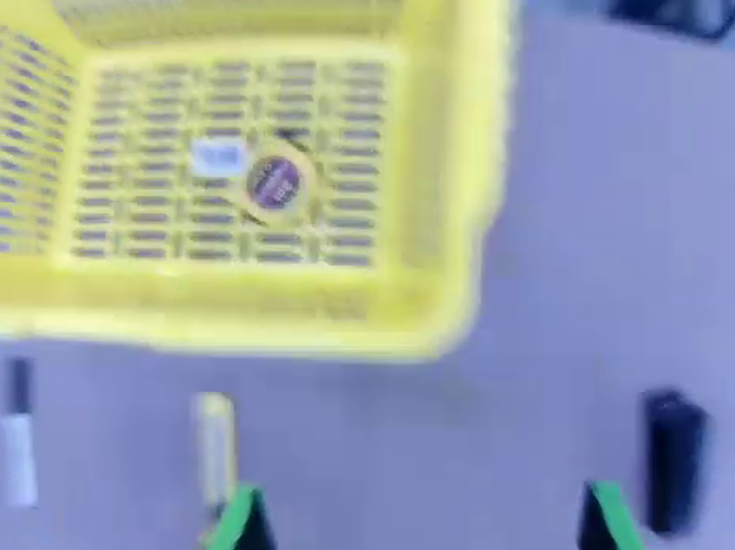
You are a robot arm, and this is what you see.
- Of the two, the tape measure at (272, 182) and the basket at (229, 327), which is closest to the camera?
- The basket
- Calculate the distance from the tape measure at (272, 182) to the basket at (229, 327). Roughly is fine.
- About 19 cm
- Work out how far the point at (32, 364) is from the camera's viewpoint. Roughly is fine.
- About 44 cm
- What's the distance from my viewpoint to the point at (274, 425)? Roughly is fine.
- About 42 cm
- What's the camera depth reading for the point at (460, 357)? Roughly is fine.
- About 42 cm
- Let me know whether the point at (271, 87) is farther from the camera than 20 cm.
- Yes
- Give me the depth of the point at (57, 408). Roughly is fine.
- About 43 cm
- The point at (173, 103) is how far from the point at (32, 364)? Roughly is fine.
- About 25 cm
